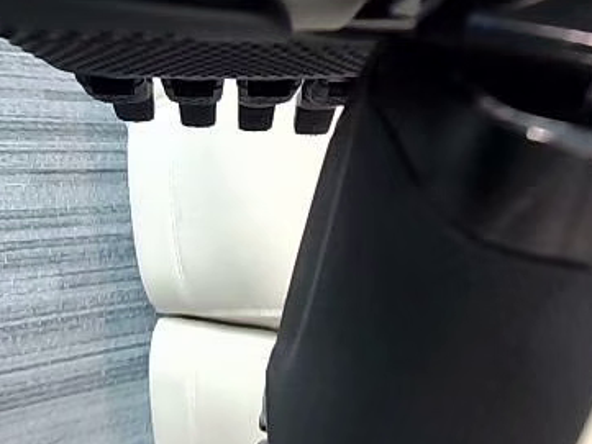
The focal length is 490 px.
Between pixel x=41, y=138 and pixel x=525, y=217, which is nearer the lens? pixel x=525, y=217
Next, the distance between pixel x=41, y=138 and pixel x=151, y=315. 27.0 centimeters
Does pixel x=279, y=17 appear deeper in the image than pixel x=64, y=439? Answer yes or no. no
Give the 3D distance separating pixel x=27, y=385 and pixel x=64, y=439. 8.3 centimeters
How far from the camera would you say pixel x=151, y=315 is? 64.8 centimeters
